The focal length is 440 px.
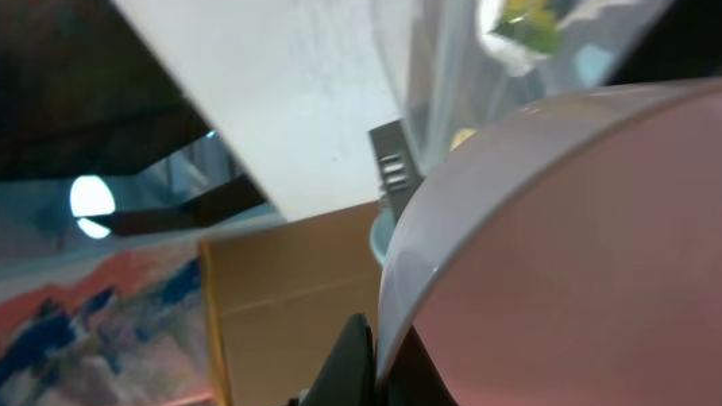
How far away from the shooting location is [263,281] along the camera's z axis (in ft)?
4.525

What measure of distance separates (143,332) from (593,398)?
1.506 metres

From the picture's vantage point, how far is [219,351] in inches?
52.76

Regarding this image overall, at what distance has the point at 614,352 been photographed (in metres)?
0.137

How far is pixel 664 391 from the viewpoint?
0.130 meters

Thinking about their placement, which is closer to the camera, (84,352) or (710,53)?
(710,53)

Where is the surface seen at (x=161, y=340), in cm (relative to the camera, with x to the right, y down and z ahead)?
(-61.9, 42.7, 138.1)

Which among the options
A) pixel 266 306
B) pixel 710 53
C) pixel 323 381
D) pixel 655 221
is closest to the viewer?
pixel 323 381

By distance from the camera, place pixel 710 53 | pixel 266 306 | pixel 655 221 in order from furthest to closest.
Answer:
pixel 266 306
pixel 710 53
pixel 655 221

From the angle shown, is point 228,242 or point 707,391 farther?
point 228,242

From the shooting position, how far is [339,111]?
80.9cm

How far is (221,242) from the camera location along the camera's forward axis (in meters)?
1.440

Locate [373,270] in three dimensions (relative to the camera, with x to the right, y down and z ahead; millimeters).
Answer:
(38, 202, 1328)

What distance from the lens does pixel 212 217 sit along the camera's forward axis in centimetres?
142.2

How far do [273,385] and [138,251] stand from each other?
63.6cm

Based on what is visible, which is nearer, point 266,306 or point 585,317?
point 585,317

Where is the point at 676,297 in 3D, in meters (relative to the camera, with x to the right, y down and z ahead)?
(0.095, 0.028, 0.129)

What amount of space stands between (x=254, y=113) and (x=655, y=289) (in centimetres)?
71.3

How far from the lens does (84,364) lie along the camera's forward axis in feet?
4.532

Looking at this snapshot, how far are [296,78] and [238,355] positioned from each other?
3.109 ft

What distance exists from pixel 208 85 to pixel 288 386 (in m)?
0.933

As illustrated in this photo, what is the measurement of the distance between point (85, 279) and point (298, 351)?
76.7 cm

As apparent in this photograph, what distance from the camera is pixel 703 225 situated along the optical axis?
0.119 m
